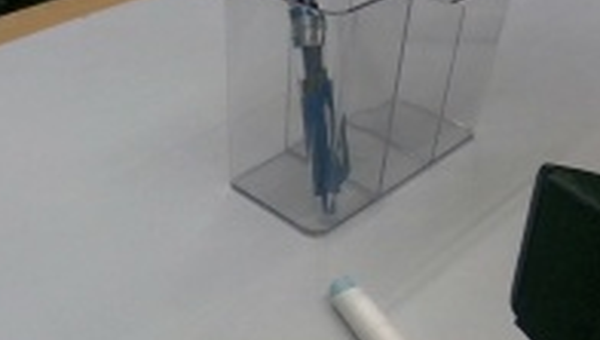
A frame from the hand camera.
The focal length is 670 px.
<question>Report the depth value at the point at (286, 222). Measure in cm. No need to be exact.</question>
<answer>approx. 31 centimeters</answer>
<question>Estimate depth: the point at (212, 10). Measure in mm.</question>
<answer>approx. 513 millimeters</answer>
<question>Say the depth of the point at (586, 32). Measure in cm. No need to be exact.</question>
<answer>approx. 49 centimeters</answer>
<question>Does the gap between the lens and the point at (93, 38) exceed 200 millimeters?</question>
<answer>yep</answer>
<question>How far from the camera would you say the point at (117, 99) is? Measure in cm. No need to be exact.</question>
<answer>approx. 40 centimeters</answer>
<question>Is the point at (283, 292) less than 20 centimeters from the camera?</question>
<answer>nope</answer>
